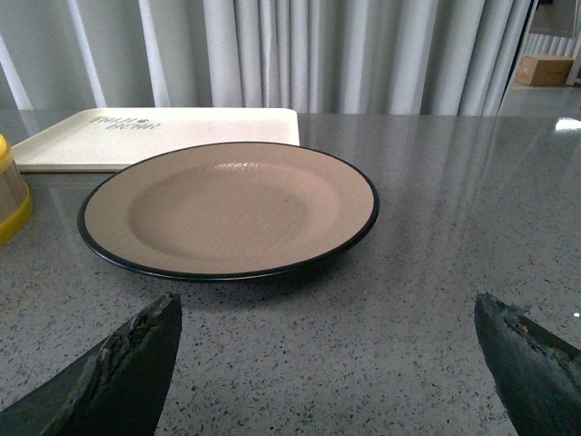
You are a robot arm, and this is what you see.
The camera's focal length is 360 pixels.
From the lens, the spot at <163, 111> is about 665 mm away.
In this photo, of the spot at <189, 357> and the spot at <357, 190>, the more distant one is the spot at <357, 190>.
The spot at <511, 92> sits 676 mm from the camera.
Between the spot at <106, 389> and the spot at <196, 136>, the one more in the foreground is the spot at <106, 389>.
From the lens, the spot at <251, 120> is about 634 mm away.
